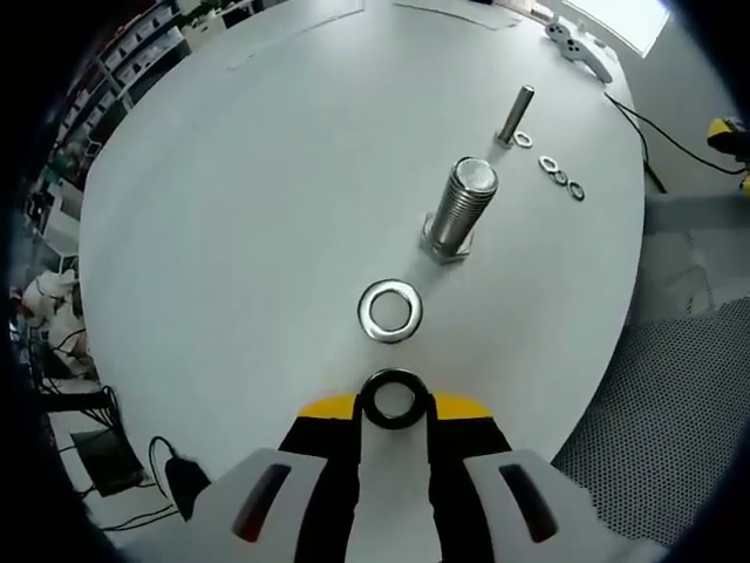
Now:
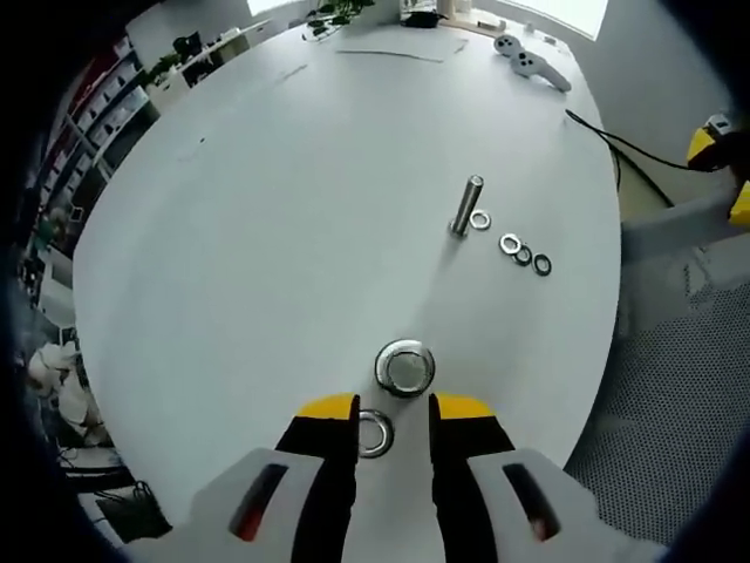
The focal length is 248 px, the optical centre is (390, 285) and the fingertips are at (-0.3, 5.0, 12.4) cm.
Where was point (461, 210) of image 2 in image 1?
[508, 120]
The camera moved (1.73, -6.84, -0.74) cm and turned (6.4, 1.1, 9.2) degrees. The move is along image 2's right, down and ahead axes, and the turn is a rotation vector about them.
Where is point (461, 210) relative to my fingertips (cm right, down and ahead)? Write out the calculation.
Match in image 1: (508, 120)
Lens distortion: too large to triangulate
Depth by eye ≈ 15.6 cm
Right of the camera ≈ 4.7 cm
Down from the camera ≈ -5.0 cm
Offset = (right, down, depth) − fingertips = (4.7, -5.0, 15.6) − (-0.3, 5.0, 12.4) = (5.0, -10.0, 3.2) cm
Is that point where the fingertips would close? no
